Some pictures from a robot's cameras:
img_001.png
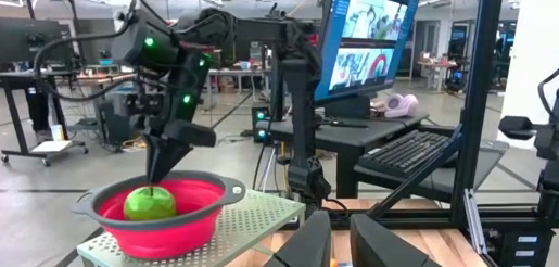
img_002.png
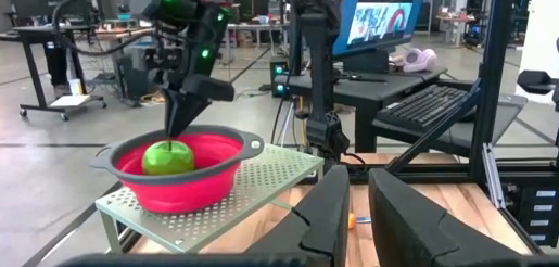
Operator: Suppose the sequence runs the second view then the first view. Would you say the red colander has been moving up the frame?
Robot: no
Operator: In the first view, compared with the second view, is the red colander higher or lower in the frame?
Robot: lower
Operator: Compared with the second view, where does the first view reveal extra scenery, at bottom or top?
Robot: top
